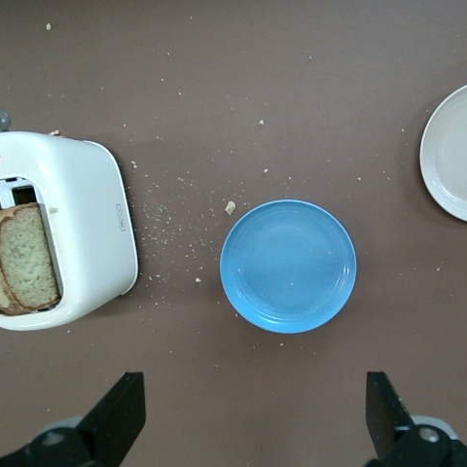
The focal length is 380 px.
I'm trying to figure out the layout here. Is the slice on the left or the right of the blue plate near x=289, y=263 in the photo? Return JSON.
=> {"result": "left"}
To put the toaster where the blue plate near x=289, y=263 is, should it go right or left in the photo? Return JSON.
=> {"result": "right"}
In the image, should the slice move up or down to reach the toaster? Return JSON.
=> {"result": "up"}
To drag the toaster across to the blue plate near x=289, y=263, does it go up or down in the image? Return JSON.
=> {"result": "down"}
If the blue plate near x=289, y=263 were pushed to the slice, would it move closer to the viewer or farther from the viewer? Return JSON.
=> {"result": "closer"}
Would the fingertips undershoot the level of the toaster were the gripper moved 20 inches forward along its axis? Return JSON.
=> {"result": false}
